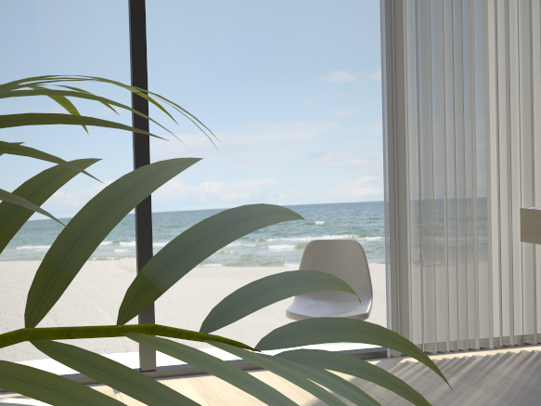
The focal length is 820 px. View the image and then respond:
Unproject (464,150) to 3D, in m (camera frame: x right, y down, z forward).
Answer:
(1.00, -0.27, 4.38)

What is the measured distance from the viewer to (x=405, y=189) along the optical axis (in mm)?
4320

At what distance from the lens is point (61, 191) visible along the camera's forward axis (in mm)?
13855

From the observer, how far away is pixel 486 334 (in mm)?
4505

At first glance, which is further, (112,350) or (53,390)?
(112,350)

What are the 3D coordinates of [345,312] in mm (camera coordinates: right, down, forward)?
(331, 486, 3718)

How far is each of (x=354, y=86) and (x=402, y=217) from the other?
34.4ft

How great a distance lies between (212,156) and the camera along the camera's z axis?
14.4 metres

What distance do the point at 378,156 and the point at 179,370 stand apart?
35.9 feet

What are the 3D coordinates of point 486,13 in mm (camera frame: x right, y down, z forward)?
(1122, -989, 4385)

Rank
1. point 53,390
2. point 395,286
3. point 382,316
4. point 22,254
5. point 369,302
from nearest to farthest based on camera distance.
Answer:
point 53,390 → point 369,302 → point 395,286 → point 22,254 → point 382,316

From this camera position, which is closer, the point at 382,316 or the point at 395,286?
the point at 395,286

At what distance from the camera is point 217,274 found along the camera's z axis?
14.6 meters

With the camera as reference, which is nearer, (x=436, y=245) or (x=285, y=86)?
(x=436, y=245)

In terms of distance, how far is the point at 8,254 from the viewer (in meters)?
13.6

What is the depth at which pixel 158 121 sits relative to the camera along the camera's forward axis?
1423 centimetres

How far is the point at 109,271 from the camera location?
14.2 meters

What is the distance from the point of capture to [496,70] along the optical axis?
4.43m

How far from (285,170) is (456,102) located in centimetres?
1021

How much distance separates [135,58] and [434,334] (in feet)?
6.87

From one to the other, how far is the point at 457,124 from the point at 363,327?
4081 mm

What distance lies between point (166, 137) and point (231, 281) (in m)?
2.78

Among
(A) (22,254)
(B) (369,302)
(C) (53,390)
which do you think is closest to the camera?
(C) (53,390)
